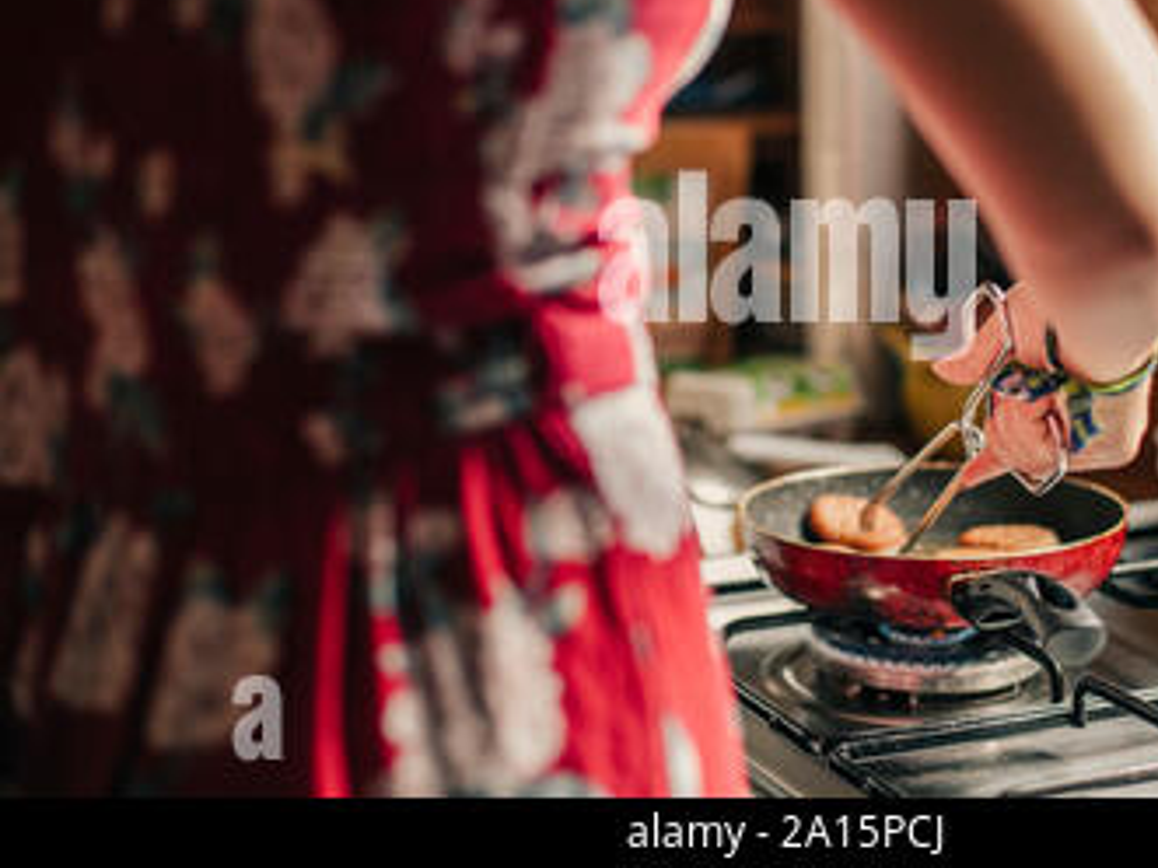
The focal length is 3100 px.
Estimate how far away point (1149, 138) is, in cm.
116.5
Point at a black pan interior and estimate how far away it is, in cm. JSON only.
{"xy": [956, 519], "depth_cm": 188.2}
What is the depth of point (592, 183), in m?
1.169
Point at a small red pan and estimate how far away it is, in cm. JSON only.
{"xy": [946, 575], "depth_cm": 162.9}
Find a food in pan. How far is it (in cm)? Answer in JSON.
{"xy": [1009, 537], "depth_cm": 176.6}
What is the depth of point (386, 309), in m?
1.145
